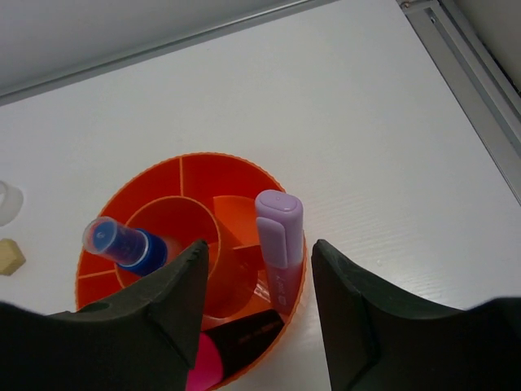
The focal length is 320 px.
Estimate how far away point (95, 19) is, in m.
0.422
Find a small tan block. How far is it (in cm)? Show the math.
Position in the image: (11, 257)
Edges: (12, 240), (12, 273)
Size in the image = 273 − 240 = 33 px
True size ≈ 3.3 cm
Distance = focal length × true size / size in the image = 320 × 3.3 / 33 = 32.0 cm
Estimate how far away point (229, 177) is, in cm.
23.6
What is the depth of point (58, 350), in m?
0.044
